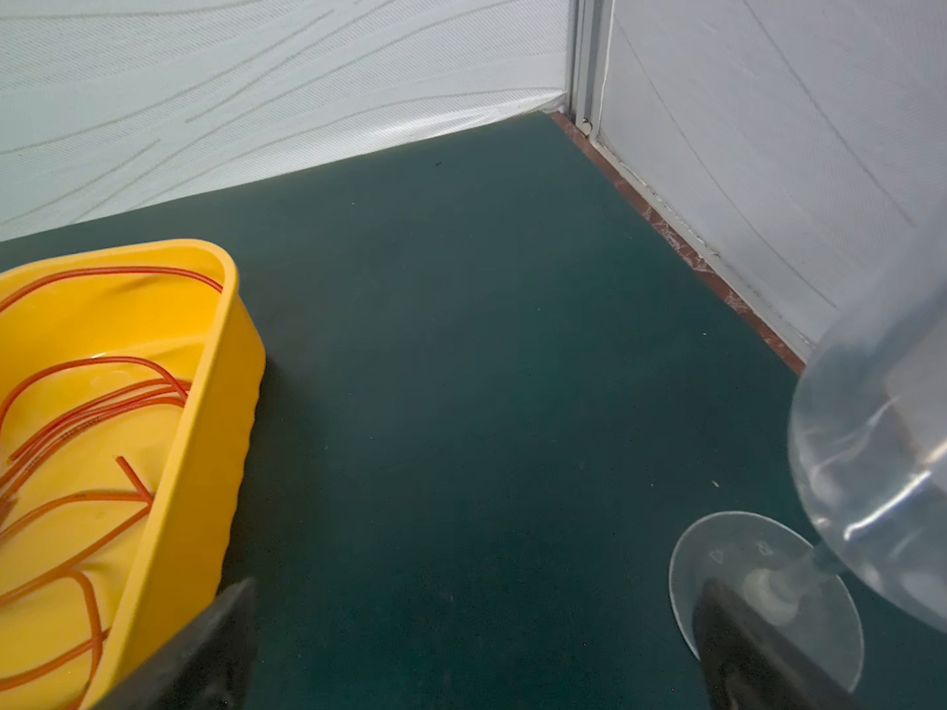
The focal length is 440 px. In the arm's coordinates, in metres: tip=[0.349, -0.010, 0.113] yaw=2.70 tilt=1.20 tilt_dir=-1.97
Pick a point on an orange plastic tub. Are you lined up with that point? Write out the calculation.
Orange plastic tub: at (204, 452)
Where the gripper would land if lowered vertically: (495, 681)
Error right in the picture ≈ -0.115 m
Error up in the picture ≈ 0.068 m
Picture right, in the arm's axes = (cos(yaw), sin(yaw)) = (cos(2.70), sin(2.70)) = (-0.904, 0.427)
Picture up, in the arm's axes = (-sin(yaw), cos(yaw)) = (-0.427, -0.904)
Move = error right × picture right + error up × picture up = -0.115 × (-0.904, 0.427) + 0.068 × (-0.427, -0.904) = (0.075, -0.111) m
New position = tip + move = (0.349, -0.010) + (0.075, -0.111) = (0.424, -0.121) m
Distance to move = √(0.075² + (-0.111)²) = 0.134 m
Lined up (within 0.02 m)? 0.134 ≥ 0.02, so no
